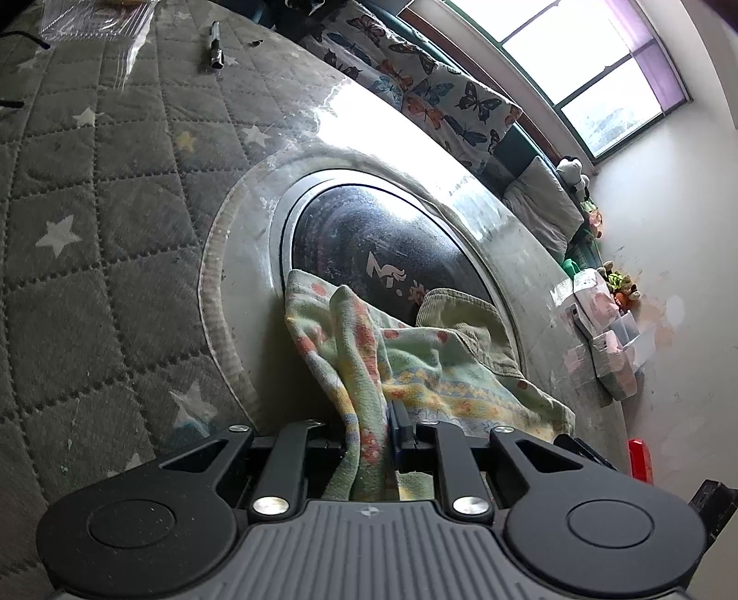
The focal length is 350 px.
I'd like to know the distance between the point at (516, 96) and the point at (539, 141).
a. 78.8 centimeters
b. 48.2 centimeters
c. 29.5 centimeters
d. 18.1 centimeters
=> b
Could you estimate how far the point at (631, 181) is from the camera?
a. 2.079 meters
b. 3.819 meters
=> a
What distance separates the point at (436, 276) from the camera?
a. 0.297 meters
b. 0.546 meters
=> a
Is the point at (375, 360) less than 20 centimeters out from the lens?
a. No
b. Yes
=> b
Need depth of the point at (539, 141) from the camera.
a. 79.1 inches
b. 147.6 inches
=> a
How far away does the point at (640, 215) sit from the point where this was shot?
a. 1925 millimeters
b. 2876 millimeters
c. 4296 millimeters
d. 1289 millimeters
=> a
